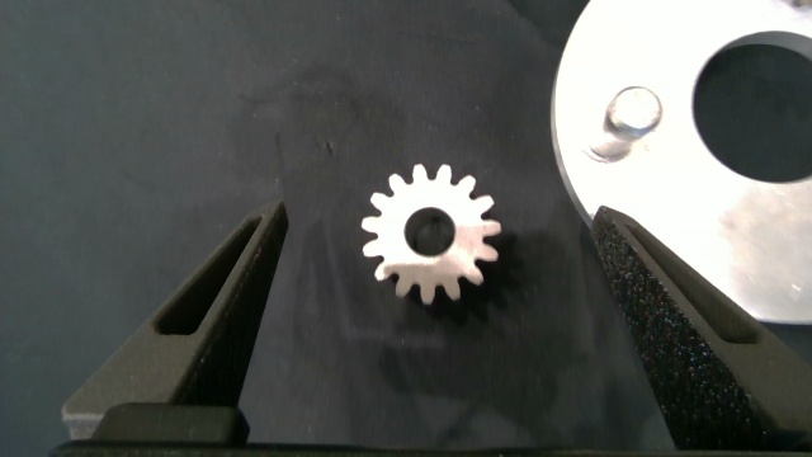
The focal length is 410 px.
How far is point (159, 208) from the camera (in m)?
0.16
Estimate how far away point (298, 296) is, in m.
0.15
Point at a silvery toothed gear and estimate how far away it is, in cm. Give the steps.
Position in the image: (435, 196)
Endpoints: (381, 215), (496, 257)
Apparent size = sqrt((496 - 381)**2 + (257 - 215)**2) = 122 px
Physical size ~ 3.7 cm
Depth = focal length * physical size / apparent size = 410 * 3.7 / 122 = 12.4 cm
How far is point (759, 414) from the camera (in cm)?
6.3
